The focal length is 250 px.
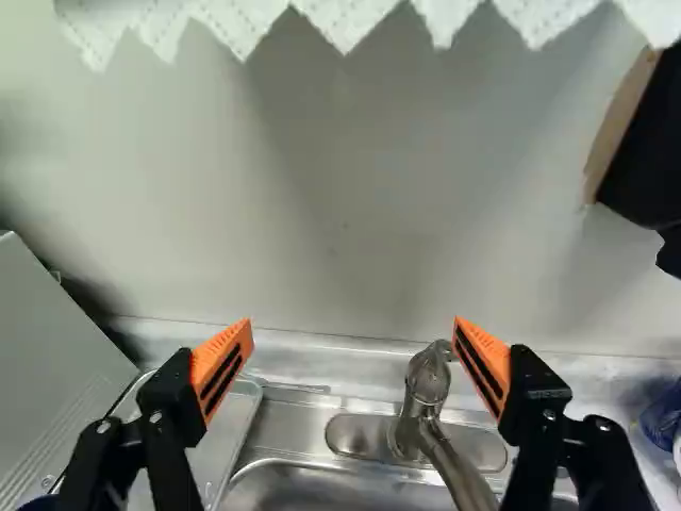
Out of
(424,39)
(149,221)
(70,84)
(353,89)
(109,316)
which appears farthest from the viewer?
(109,316)

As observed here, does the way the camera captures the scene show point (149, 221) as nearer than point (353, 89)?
No

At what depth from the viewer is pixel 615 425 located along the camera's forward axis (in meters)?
0.10

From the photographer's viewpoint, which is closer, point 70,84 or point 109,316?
point 70,84

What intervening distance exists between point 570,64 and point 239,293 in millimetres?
445

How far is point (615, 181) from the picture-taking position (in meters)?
0.22

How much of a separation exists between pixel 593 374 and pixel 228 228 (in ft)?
1.83

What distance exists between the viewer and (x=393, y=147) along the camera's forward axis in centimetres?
24.1

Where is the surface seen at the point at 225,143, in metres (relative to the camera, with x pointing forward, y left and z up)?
(0.258, 0.127, 0.125)

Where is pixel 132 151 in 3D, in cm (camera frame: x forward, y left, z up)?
(27.5, 23.8, 12.6)

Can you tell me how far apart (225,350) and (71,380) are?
389mm

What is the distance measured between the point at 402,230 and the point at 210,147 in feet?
0.73

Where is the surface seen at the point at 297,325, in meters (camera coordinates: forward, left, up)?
(0.425, 0.087, -0.099)

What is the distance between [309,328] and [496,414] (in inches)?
13.10

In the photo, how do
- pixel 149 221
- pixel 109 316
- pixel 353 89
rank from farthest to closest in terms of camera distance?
pixel 109 316, pixel 149 221, pixel 353 89

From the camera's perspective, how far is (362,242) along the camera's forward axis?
1.020ft

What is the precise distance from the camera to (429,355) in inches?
10.14

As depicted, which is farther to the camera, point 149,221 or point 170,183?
point 149,221

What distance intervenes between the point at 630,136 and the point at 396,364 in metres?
0.37

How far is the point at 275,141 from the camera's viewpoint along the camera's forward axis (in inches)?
9.87

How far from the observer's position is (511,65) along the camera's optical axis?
0.19 metres

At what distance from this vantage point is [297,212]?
297 mm

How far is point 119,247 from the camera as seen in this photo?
36.7cm
